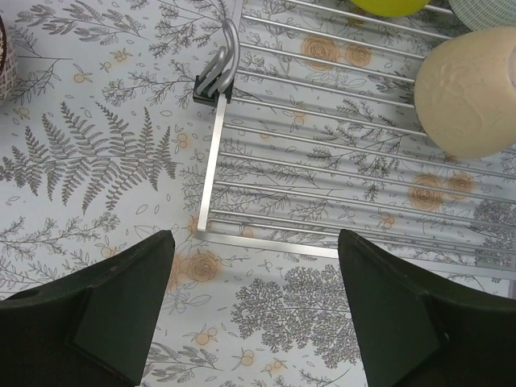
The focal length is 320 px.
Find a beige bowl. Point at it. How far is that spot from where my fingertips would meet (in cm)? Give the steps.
Where the fingertips would meet: pixel (255, 237), depth: about 14.9 cm
Beige bowl: pixel (464, 81), depth: about 23.9 cm
Forward = object depth - fingertip depth = 23.9 - 14.9 = 9.0 cm
Right of the fingertips: about 15.9 cm
Down from the fingertips: about -10.8 cm
Total distance = sqrt(forward^2 + right^2 + down^2) = sqrt(9.0^2 + 15.9^2 + (-10.8)^2) = 21.2 cm
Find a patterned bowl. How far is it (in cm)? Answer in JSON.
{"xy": [8, 85], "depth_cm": 24.0}
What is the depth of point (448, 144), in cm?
27.1
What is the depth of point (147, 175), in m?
0.291
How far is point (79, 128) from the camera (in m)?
0.284
